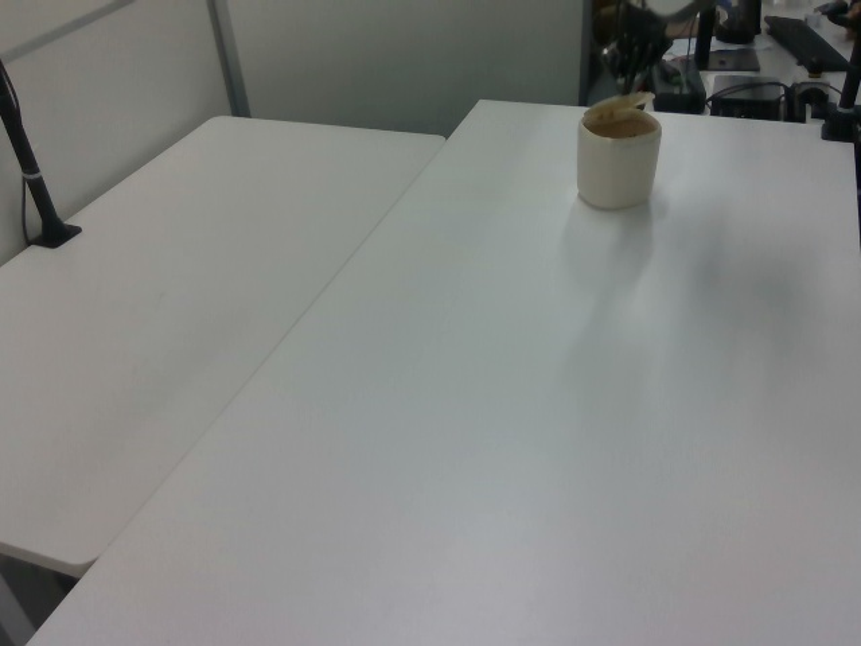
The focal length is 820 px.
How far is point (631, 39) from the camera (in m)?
1.269
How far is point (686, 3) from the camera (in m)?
1.040
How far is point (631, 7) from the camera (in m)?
1.217
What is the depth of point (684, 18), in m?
1.065
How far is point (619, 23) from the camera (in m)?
1.255
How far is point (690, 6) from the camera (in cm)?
104.2
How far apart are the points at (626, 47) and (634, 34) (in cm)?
3.7
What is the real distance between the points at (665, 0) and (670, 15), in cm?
2.4
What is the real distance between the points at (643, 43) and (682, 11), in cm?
23.5
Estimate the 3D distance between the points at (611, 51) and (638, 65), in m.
0.064
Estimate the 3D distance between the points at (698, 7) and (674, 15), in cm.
3.4
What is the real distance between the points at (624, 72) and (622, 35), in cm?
7.4
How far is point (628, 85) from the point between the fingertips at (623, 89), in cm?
1.8
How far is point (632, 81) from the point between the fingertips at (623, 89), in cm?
2.7
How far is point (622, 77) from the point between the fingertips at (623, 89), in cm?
3.9
